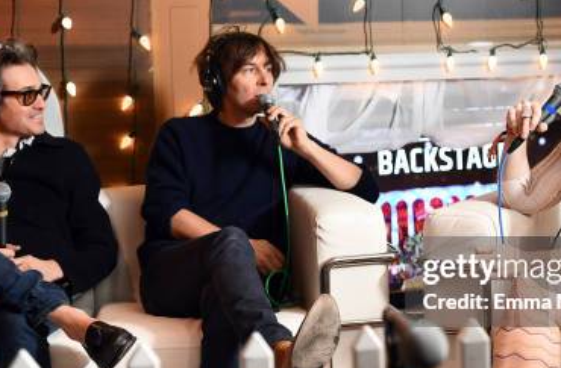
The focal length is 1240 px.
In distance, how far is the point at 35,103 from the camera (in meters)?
3.26

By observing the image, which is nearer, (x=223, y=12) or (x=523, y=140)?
(x=523, y=140)

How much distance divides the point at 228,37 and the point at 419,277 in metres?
1.06

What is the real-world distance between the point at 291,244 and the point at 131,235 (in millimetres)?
487

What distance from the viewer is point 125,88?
13.1ft

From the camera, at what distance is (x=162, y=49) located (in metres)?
4.00

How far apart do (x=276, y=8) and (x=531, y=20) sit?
0.90m

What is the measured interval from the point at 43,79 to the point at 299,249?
100cm

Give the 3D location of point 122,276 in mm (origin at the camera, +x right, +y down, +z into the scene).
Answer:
(-444, 259, 3498)

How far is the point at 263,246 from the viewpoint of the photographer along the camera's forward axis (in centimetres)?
331

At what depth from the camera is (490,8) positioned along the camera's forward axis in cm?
423

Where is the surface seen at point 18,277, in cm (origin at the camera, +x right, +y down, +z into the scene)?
(-61, 22, 290)

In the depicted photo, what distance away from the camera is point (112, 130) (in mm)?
4010

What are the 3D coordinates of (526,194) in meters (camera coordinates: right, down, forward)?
(0.62, 0.03, 3.11)

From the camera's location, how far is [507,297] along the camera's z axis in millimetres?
2701

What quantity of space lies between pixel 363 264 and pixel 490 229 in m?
0.34

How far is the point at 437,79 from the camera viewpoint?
13.7ft

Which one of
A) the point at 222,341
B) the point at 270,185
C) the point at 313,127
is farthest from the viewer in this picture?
the point at 313,127

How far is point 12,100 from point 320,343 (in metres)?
1.29

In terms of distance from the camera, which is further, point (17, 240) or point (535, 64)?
point (535, 64)

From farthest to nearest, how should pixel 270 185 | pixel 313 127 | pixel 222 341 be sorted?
pixel 313 127
pixel 270 185
pixel 222 341

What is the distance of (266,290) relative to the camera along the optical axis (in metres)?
3.25
